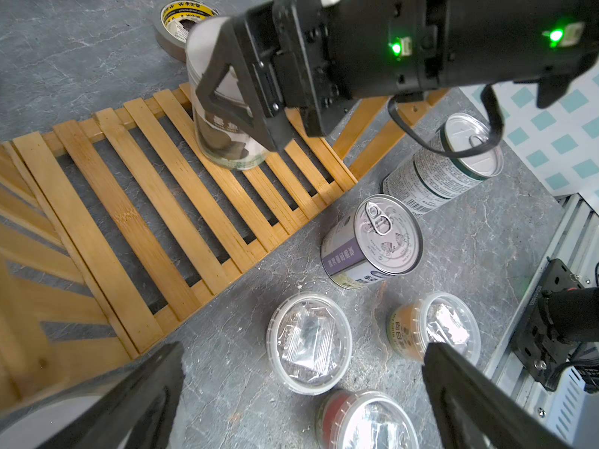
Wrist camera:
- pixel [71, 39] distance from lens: 28.9 centimeters
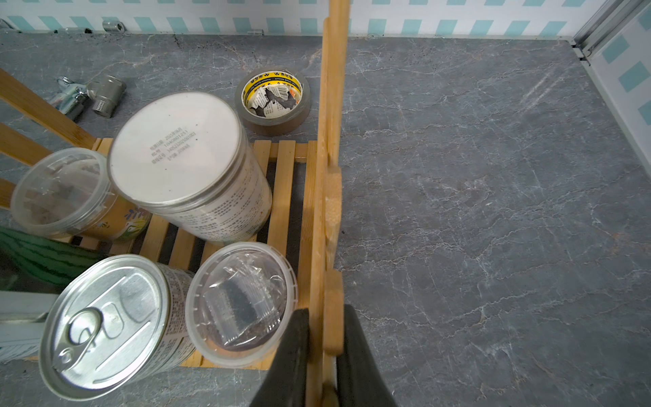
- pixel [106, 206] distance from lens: 18.8 centimeters
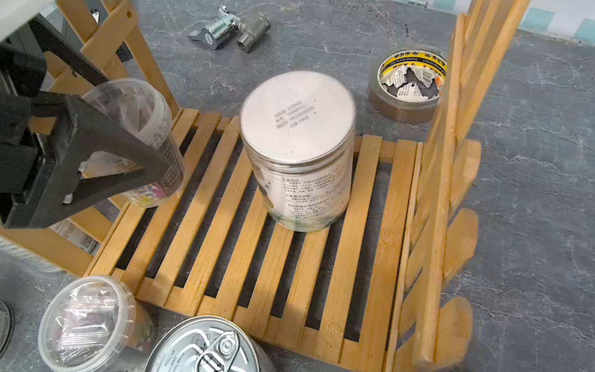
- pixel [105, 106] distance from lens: 23.1 centimeters
